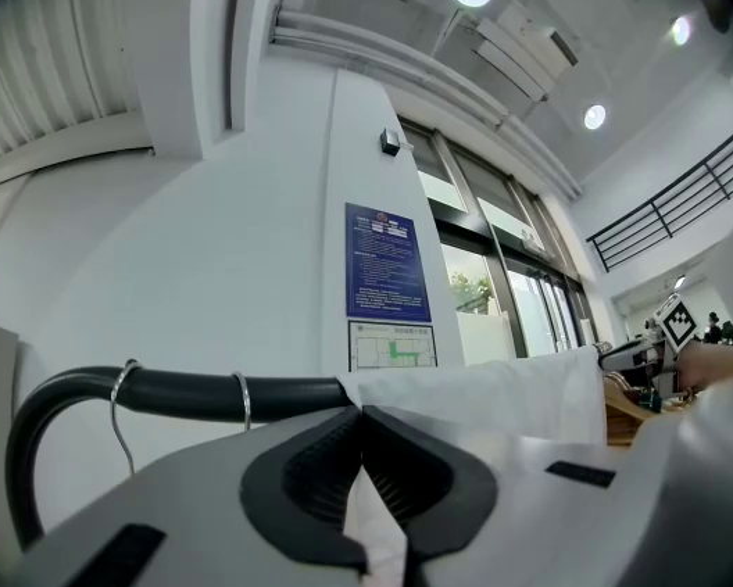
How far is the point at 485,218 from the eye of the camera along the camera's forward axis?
5.718 ft

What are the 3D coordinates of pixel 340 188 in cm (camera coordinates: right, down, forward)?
(-10.2, -42.9, 80.2)

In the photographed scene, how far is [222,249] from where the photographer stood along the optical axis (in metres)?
0.542

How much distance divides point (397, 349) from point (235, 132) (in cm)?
119.8

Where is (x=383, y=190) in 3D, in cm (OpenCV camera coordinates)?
(7.9, -46.2, 89.5)

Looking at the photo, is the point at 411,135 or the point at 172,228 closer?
the point at 172,228

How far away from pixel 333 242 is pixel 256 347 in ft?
1.321

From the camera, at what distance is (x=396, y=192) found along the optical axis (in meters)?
0.927

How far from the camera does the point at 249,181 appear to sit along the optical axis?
0.675 m

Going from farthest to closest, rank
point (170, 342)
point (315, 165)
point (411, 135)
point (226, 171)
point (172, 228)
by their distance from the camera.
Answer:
point (411, 135)
point (315, 165)
point (226, 171)
point (172, 228)
point (170, 342)

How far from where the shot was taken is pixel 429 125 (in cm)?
246.9

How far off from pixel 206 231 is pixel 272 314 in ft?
1.165

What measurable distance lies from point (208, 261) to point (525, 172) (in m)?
4.826

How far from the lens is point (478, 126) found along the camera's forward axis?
2.485 meters

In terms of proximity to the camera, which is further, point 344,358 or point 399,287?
point 399,287

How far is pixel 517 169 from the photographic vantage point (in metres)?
3.085

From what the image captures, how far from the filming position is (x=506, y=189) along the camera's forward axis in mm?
3054

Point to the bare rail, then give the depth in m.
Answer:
(192,394), 0.077 m
